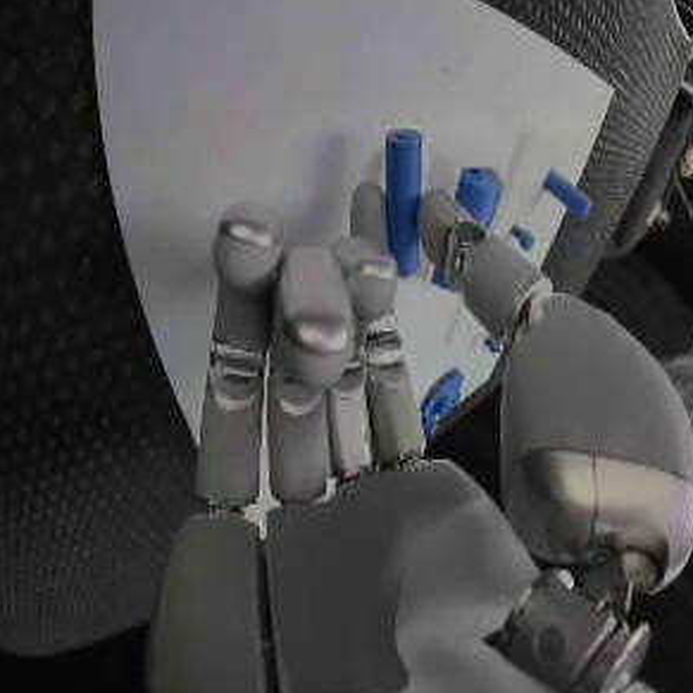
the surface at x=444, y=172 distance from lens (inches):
6
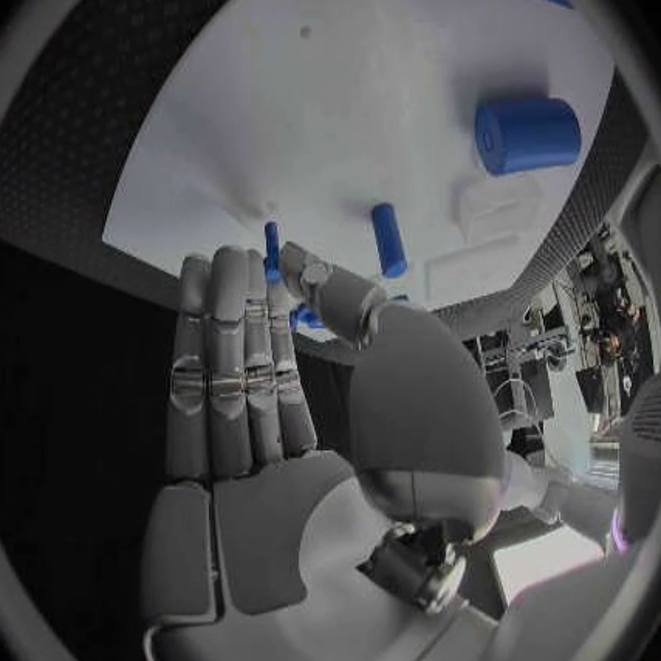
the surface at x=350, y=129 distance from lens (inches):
4
